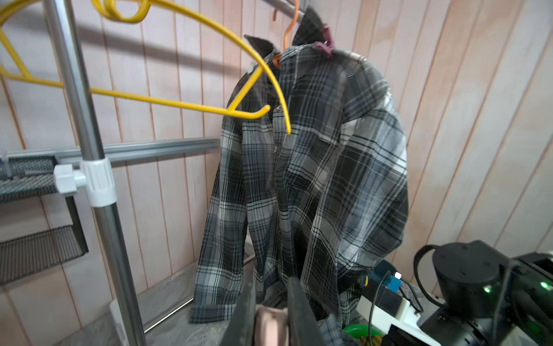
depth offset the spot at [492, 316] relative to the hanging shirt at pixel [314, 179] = -0.18 m
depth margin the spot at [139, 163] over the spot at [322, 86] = 0.13 m
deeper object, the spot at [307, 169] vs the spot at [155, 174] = the spot at [155, 174]
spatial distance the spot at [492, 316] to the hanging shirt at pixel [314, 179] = 0.28 m
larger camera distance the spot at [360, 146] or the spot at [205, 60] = the spot at [205, 60]
